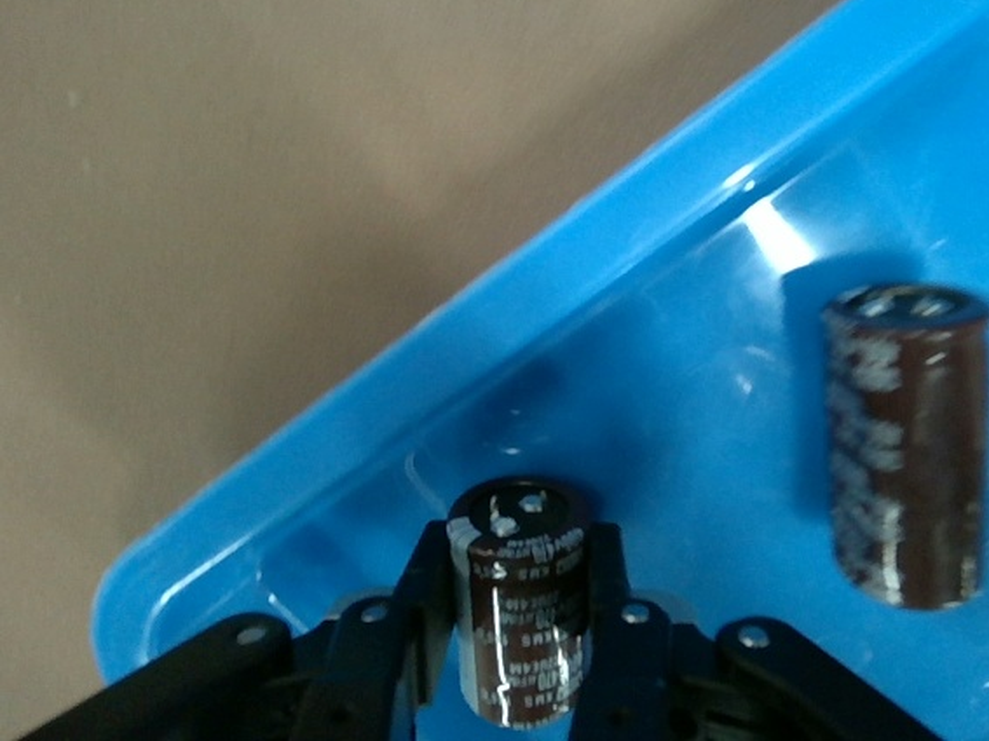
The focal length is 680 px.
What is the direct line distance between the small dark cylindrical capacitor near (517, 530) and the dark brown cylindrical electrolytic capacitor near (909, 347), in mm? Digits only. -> 83
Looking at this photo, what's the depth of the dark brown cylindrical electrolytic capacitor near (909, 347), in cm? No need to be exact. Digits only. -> 12
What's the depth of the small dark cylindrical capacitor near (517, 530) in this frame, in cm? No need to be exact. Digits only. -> 14
